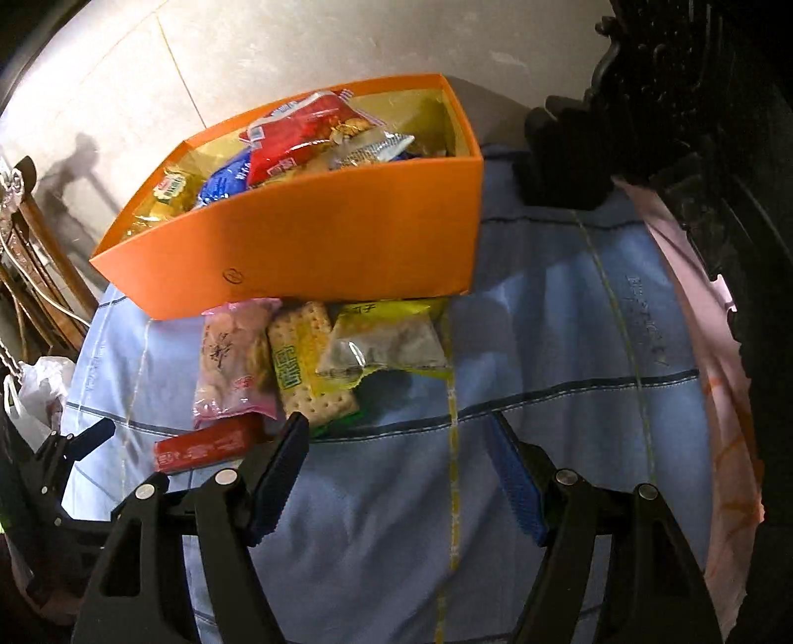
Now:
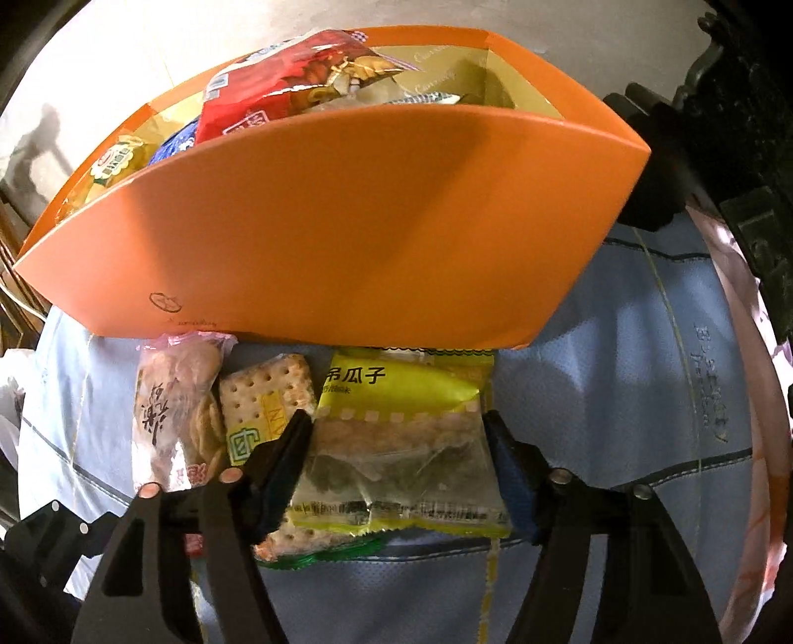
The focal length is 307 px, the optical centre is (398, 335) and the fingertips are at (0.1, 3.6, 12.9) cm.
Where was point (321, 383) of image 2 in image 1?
[335, 316]
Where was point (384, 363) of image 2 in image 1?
[373, 299]
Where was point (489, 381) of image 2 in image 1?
[444, 311]
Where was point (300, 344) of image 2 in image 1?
[320, 299]
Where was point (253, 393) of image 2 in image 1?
[290, 326]
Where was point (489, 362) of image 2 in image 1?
[442, 298]
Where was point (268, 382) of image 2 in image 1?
[300, 318]
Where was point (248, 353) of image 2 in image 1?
[287, 311]
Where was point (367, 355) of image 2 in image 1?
[365, 303]
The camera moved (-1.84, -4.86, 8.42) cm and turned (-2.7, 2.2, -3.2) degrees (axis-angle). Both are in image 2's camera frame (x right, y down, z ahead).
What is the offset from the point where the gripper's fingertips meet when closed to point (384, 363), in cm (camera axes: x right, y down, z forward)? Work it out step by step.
In image 1: (373, 299)
Lens distortion: small
With the camera's turn undone = (373, 299) rotated by (2.7, -2.2, 3.2) degrees = (363, 282)
Shift in y = 282 − 363 = -81 px
Pixels from centre = 282 − 335 = -53 px
Depth = (focal length × move down − pixels from centre × move ahead) ÷ shift = (307 × (-4.86) − (-53) × 8.42) ÷ (-81) = (-1492.02 − (-446.26)) ÷ (-81) = -1045.76 ÷ (-81) = 12.9 cm
Right of the camera = (x − centre x) × depth ÷ focal length = (384 − 398) × 12.9 ÷ 307 = -0.6 cm
Down from the camera = (y − centre y) × depth ÷ focal length = (363 − 335) × 12.9 ÷ 307 = 1.2 cm
Offset = (right, down, depth) − fingertips = (-0.6, 1.2, 12.9) − (0.1, 3.6, 12.9) = (-0.7, -2.4, 0.0) cm
Between the fingers? no
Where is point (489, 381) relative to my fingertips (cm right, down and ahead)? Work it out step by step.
In image 1: (444, 311)
Lens distortion: small
With the camera's turn undone = (444, 311) rotated by (2.7, -2.2, 3.2) degrees = (434, 299)
Shift in y = 299 − 381 = -82 px
Pixels from centre = 299 − 335 = -36 px
Depth = (focal length × move down − pixels from centre × move ahead) ÷ shift = (307 × (-4.86) − (-36) × 8.42) ÷ (-82) = (-1492.02 − (-303.12)) ÷ (-82) = -1188.9 ÷ (-82) = 14.5 cm
Right of the camera = (x − centre x) × depth ÷ focal length = (489 − 398) × 14.5 ÷ 307 = 4.3 cm
Down from the camera = (y − centre y) × depth ÷ focal length = (381 − 335) × 14.5 ÷ 307 = 2.2 cm
Offset = (right, down, depth) − fingertips = (4.3, 2.2, 14.5) − (0.1, 3.6, 12.9) = (4.2, -1.4, 1.6) cm
Between the fingers? no
